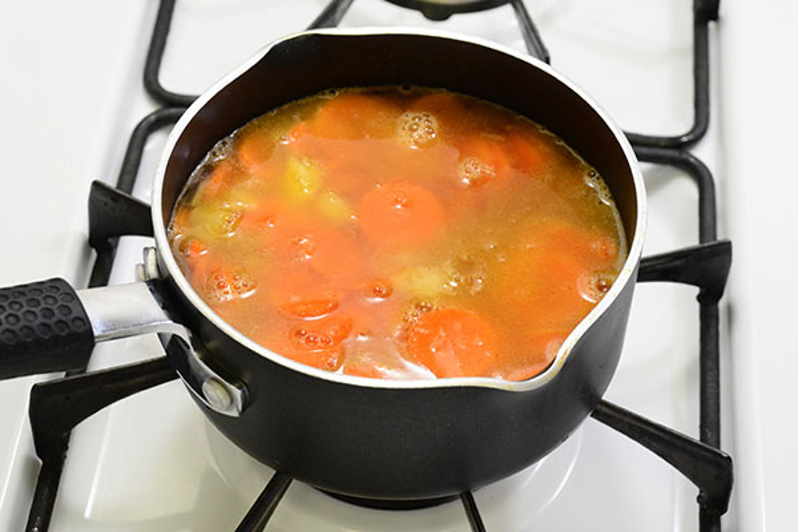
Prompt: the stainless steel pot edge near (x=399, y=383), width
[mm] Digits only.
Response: 155

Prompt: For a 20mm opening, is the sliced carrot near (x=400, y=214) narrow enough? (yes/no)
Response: No

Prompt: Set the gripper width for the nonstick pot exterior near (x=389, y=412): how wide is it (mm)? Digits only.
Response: 153

